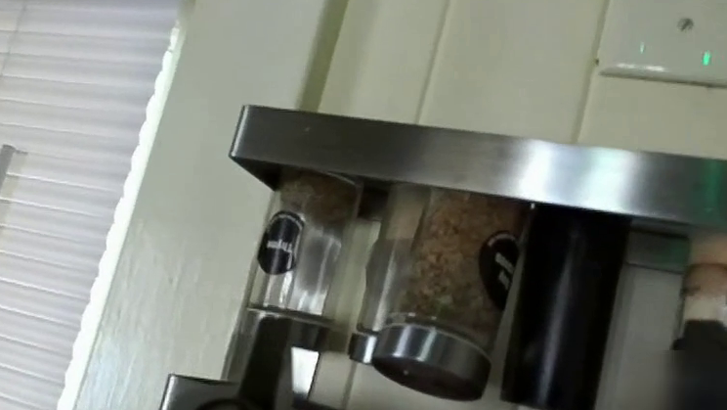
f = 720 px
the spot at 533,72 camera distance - 15.2 inches
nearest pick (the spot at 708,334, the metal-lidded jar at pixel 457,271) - The spot at 708,334
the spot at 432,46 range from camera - 16.1 inches
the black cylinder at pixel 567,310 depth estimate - 11.3 inches
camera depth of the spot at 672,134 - 14.0 inches
